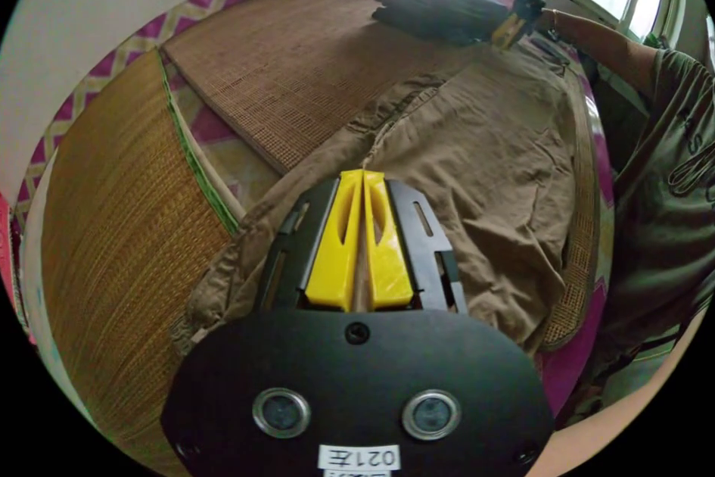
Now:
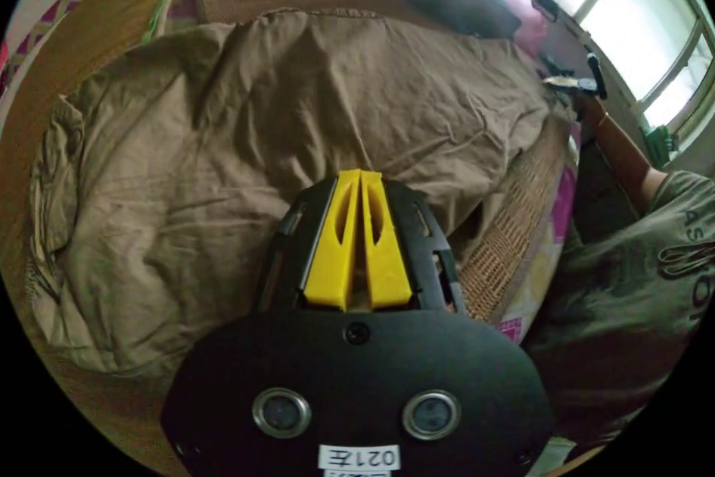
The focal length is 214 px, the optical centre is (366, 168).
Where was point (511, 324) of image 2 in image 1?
[599, 282]
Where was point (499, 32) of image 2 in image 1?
[495, 29]
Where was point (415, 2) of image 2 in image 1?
[415, 31]
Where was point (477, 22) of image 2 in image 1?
[476, 29]
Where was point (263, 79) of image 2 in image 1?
hidden
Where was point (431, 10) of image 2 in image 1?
[433, 35]
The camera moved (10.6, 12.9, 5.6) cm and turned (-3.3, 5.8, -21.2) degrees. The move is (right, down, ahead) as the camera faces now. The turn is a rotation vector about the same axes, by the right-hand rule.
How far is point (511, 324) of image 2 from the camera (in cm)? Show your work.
Match in image 1: (599, 282)
Lens distortion: too large to triangulate
Depth ~ 22.0 cm
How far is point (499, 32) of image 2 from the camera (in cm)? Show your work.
Match in image 1: (495, 29)
Lens distortion: too large to triangulate
Depth ~ 59.2 cm
